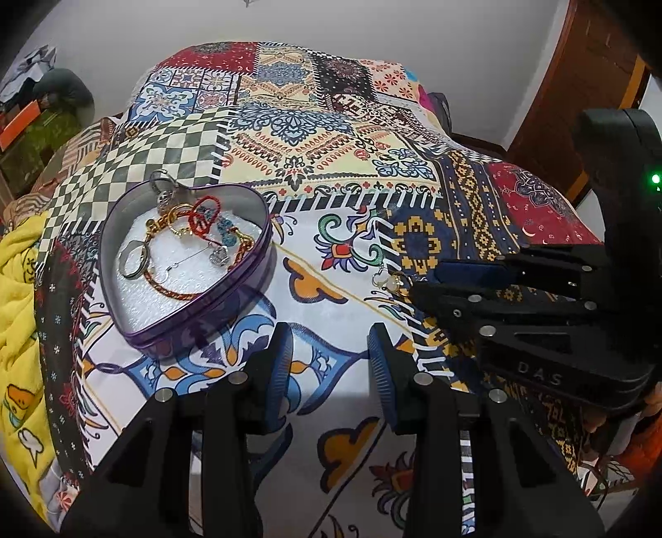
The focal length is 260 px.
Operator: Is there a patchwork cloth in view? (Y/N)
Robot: Y.
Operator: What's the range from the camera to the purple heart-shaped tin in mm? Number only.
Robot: 117
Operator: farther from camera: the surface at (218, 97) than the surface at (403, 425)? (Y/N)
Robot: Y.
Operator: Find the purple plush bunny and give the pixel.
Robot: No purple plush bunny in this image.
